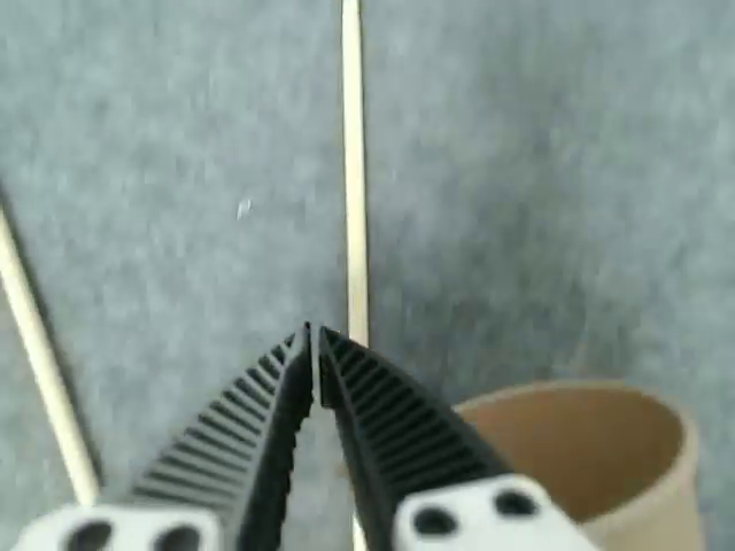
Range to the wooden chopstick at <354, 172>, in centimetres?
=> Around 17.9 cm
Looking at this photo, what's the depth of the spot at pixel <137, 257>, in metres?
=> Around 0.171 m
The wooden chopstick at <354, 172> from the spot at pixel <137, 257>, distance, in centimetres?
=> Around 7.7 cm
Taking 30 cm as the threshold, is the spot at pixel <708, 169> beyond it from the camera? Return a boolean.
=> False
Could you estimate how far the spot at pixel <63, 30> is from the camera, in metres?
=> Around 0.181 m
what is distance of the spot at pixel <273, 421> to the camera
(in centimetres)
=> Around 9.7 cm
